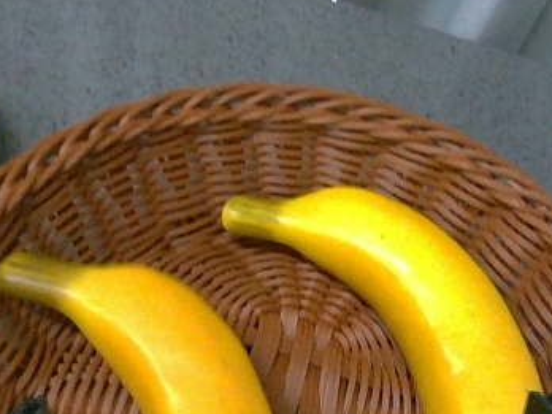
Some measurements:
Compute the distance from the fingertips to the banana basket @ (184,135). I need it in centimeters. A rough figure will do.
17 cm.

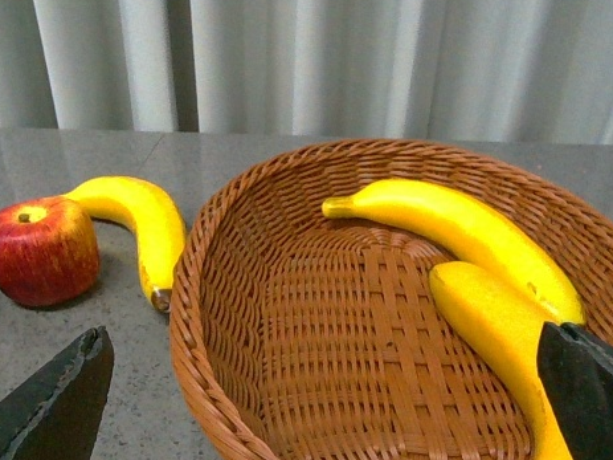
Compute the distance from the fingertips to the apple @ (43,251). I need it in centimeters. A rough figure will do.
27 cm.

